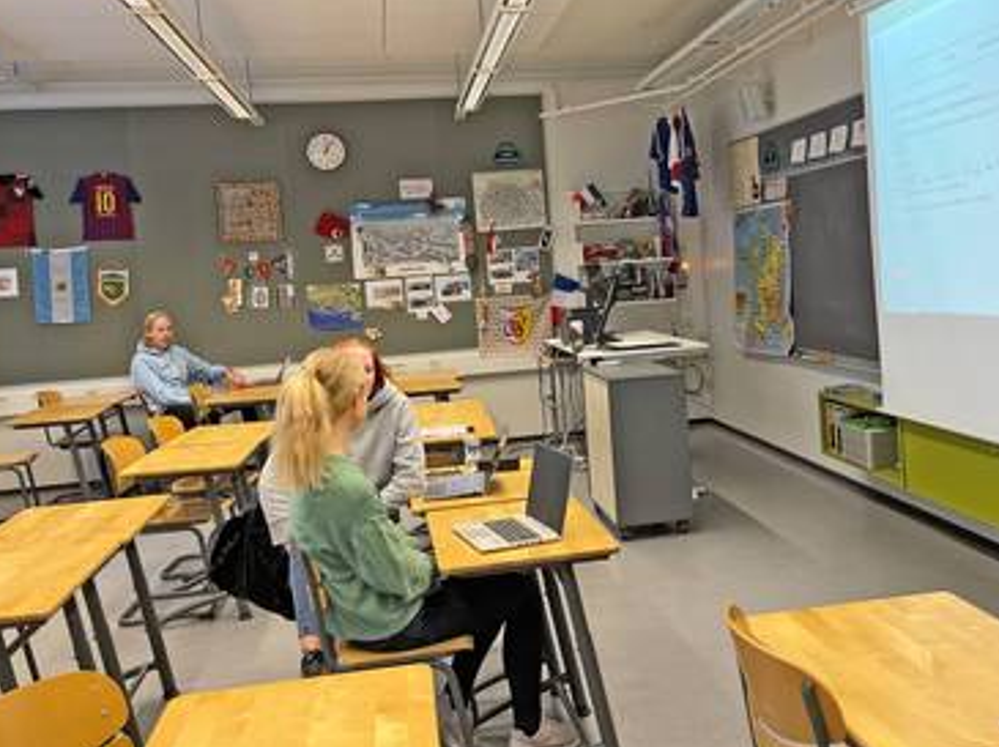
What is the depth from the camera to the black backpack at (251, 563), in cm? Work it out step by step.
Edge pixels: (259, 505), (259, 608)
Actual span parallel to the image plane ≈ 31.3 cm
Apparent span = 608 - 505 = 103 px
Focal length ≈ 1040 px
Depth = focal length × actual span / apparent span = 1040 × 31.3 / 103 = 316.0 cm
